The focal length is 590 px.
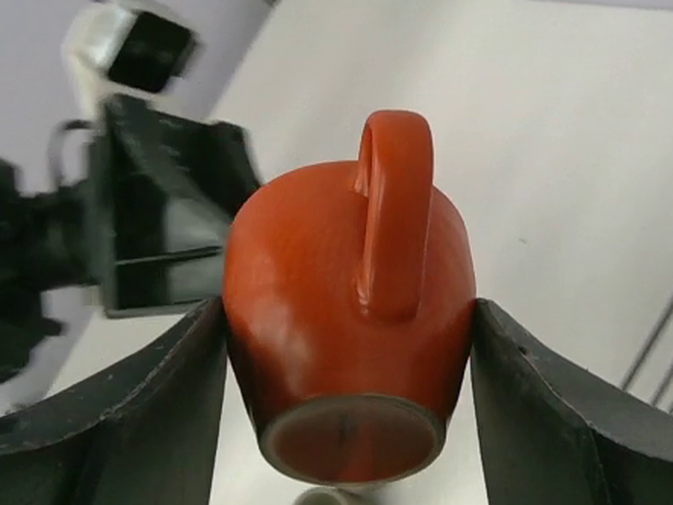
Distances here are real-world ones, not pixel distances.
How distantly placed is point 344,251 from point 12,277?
270mm

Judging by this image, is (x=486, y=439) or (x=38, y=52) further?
(x=38, y=52)

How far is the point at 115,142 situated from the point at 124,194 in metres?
0.02

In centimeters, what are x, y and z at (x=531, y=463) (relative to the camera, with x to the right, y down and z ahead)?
(3.2, 3.5, 9.7)

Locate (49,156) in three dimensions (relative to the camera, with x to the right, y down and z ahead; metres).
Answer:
(-0.383, -0.129, 0.804)

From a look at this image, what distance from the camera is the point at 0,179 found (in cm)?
30.3

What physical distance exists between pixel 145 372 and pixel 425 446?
62mm

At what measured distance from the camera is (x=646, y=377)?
40.9cm

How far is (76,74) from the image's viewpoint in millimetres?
298

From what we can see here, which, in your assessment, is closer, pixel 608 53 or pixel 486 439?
pixel 486 439

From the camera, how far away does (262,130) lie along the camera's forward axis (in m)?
0.78

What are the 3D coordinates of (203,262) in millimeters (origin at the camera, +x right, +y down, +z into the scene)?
(-55, 4, 252)

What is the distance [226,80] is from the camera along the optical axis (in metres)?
0.92

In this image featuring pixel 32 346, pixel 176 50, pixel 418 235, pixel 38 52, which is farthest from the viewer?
pixel 38 52

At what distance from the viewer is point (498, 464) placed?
119 millimetres

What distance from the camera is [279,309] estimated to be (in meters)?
0.12

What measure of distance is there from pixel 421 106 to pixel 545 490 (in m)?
0.57

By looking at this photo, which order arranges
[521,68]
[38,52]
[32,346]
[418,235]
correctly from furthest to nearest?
[38,52] > [521,68] > [32,346] > [418,235]

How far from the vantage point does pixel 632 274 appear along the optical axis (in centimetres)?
43.8

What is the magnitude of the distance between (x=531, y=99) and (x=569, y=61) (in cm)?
4.8

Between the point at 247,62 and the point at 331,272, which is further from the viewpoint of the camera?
the point at 247,62

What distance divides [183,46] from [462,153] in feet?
1.09

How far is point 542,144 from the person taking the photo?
52.2cm
